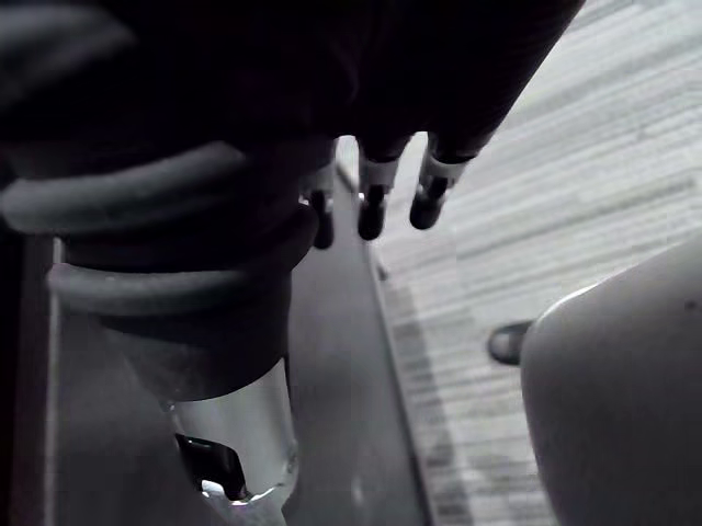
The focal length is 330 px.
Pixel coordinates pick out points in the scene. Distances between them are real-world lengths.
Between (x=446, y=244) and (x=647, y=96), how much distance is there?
1.283 ft

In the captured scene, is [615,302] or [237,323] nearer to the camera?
[237,323]

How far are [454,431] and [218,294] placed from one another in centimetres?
57.3

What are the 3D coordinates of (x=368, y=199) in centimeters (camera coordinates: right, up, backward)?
(1.3, 3.7, -16.0)

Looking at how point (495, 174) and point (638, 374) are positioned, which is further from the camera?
point (495, 174)

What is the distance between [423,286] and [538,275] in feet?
0.593

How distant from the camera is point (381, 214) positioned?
0.172 metres

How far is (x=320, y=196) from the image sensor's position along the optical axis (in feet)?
0.445

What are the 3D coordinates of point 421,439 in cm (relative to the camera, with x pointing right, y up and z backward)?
(13.3, -27.4, -55.4)

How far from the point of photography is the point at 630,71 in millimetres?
546

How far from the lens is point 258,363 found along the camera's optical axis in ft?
0.242

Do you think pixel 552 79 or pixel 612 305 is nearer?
pixel 612 305

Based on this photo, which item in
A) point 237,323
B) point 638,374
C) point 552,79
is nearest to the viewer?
point 237,323

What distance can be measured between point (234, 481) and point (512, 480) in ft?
1.822

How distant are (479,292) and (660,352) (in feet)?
1.525

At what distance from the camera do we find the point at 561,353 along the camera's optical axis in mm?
159

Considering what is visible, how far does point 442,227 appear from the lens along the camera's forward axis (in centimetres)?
61.3

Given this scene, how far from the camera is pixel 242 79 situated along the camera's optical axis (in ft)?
0.148

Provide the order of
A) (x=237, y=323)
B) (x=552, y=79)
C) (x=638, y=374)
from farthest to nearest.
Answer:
(x=552, y=79) → (x=638, y=374) → (x=237, y=323)

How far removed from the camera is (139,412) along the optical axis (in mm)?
119

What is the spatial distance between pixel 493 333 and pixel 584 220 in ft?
0.751

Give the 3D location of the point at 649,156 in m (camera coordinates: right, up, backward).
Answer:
(0.479, 0.186, -0.511)

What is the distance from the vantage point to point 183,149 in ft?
0.159
